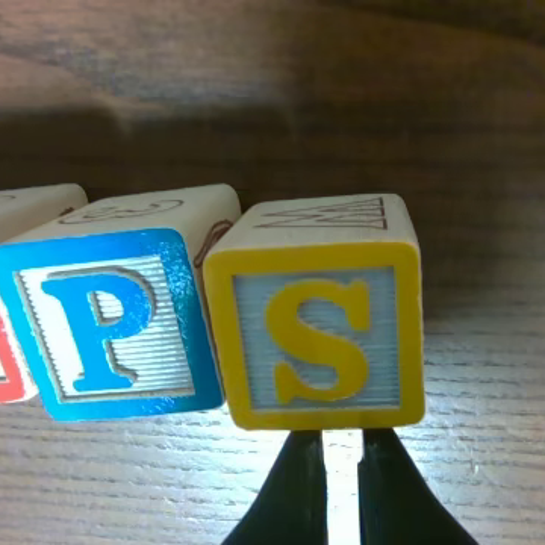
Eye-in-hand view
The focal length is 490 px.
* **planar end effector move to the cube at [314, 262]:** 0.2 cm left, then 4.4 cm up
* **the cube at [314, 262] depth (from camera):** 6.6 cm
